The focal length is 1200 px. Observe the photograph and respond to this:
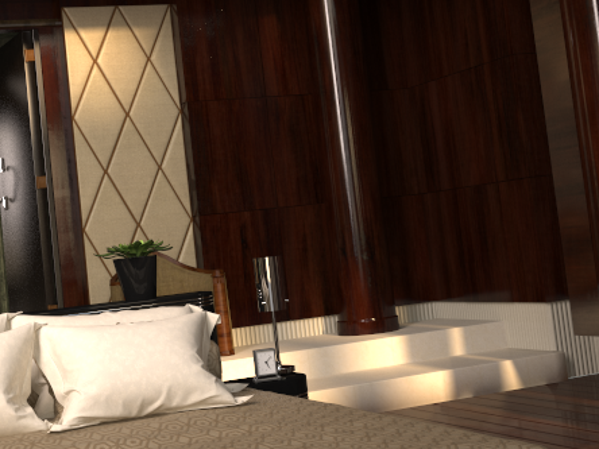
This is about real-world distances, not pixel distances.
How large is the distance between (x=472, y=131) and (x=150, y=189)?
172cm

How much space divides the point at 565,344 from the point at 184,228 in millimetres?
2024

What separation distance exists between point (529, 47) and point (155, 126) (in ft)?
6.47

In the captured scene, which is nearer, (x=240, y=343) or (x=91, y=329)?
(x=91, y=329)

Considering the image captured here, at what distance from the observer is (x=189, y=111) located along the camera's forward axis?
6315 mm

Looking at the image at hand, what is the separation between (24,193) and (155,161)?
2.45ft

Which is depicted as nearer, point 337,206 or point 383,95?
point 337,206

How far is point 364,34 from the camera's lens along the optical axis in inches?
267

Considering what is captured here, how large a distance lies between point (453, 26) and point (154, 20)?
160cm

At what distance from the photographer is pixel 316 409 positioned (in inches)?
121

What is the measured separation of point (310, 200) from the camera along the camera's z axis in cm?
658

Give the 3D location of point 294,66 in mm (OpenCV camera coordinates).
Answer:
(-26, -873, 6579)

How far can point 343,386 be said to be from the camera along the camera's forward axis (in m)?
5.38

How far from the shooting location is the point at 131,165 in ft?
20.6

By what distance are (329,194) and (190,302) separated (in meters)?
2.41

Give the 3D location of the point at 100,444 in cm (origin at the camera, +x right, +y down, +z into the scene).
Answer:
(-45, 49, 271)

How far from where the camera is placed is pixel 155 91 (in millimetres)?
6344

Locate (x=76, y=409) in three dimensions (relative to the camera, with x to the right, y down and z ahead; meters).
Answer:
(-0.57, 0.47, 3.08)

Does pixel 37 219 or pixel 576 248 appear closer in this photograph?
pixel 576 248

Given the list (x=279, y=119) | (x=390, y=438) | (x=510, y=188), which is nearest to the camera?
(x=390, y=438)

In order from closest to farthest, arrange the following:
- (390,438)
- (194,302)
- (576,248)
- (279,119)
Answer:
(390,438)
(194,302)
(576,248)
(279,119)

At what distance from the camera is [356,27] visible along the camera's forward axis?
20.8 ft

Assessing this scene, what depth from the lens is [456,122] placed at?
254 inches
